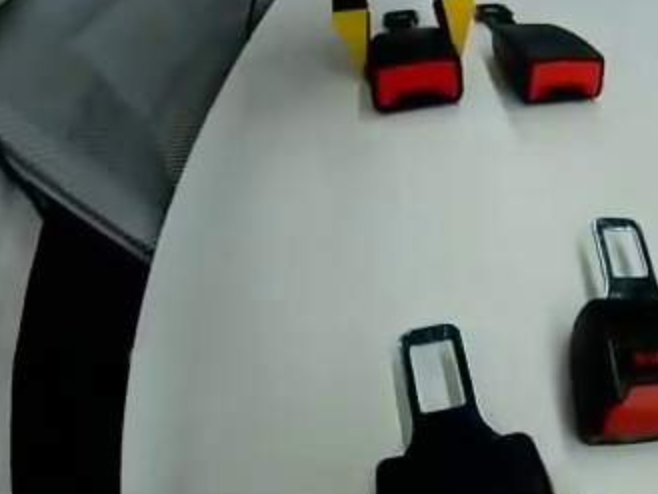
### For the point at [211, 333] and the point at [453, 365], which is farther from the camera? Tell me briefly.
The point at [211, 333], by depth.

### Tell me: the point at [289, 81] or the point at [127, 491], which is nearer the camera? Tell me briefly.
The point at [127, 491] is in front.

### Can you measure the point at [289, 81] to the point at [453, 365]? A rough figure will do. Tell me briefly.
Roughly 0.24 m.

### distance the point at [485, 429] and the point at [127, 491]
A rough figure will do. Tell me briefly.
About 0.15 m.

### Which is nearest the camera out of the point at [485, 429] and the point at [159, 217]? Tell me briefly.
It's the point at [485, 429].

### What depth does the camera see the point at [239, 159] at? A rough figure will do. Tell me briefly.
0.25 m from the camera.

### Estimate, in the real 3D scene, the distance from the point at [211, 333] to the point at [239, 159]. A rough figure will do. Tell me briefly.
Estimated: 0.11 m.

